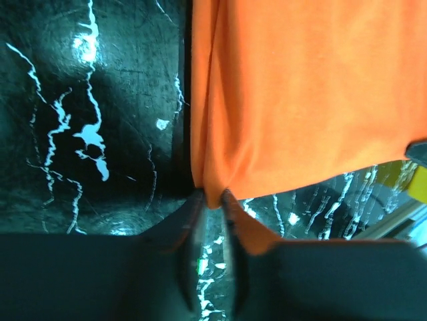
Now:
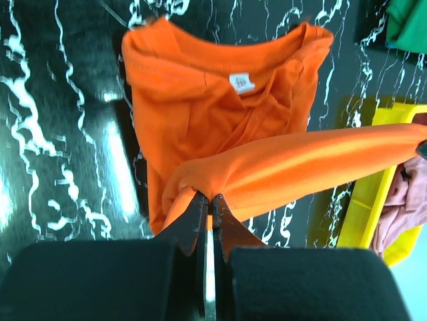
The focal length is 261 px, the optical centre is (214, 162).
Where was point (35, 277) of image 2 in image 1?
on the gripper
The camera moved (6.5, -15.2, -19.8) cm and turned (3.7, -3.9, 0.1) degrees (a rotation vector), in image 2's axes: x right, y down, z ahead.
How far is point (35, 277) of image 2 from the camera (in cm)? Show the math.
In image 1: it moves with the camera, so can't triangulate
Depth by eye ≈ 3.0 cm
